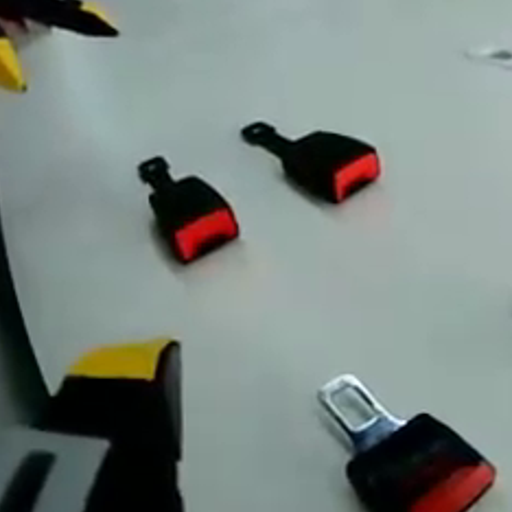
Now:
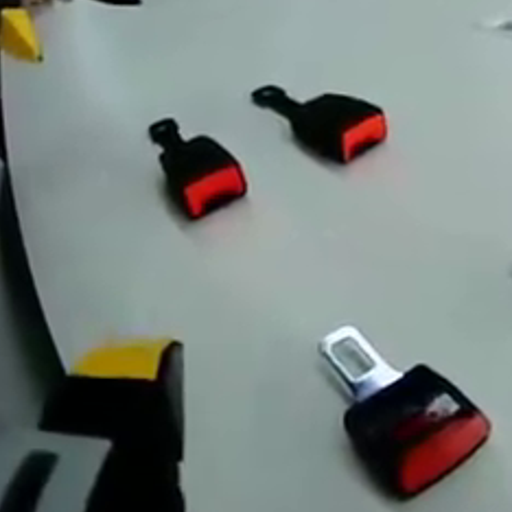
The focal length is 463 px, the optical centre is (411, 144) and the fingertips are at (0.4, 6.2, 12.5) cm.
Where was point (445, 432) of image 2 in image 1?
[450, 480]
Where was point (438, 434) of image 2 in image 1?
[444, 483]
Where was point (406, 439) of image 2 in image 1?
[411, 488]
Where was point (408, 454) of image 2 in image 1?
[413, 503]
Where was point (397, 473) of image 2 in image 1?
out of view
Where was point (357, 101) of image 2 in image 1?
[350, 140]
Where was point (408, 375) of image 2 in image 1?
[411, 423]
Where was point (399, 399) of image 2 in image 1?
[402, 448]
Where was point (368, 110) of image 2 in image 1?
[361, 148]
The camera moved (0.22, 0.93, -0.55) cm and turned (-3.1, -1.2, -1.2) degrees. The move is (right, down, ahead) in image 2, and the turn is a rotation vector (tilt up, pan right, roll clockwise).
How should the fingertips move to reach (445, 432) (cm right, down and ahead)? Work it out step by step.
Same point in image 1: (450, 480)
Lens distortion: too large to triangulate
Depth by eye: about 15.8 cm
Right of the camera: about 1.3 cm
Down from the camera: about 11.4 cm
From the fingertips = (right, down, depth) - fingertips = (1.3, 11.4, 15.8) - (0.4, 6.2, 12.5) = (0.9, 5.2, 3.3) cm
Between the fingers? no
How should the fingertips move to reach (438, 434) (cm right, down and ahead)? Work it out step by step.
Same point in image 1: (444, 483)
Lens distortion: too large to triangulate
Depth by eye: about 15.7 cm
Right of the camera: about 1.1 cm
Down from the camera: about 11.5 cm
From the fingertips = (right, down, depth) - fingertips = (1.1, 11.5, 15.7) - (0.4, 6.2, 12.5) = (0.7, 5.3, 3.2) cm
Between the fingers? no
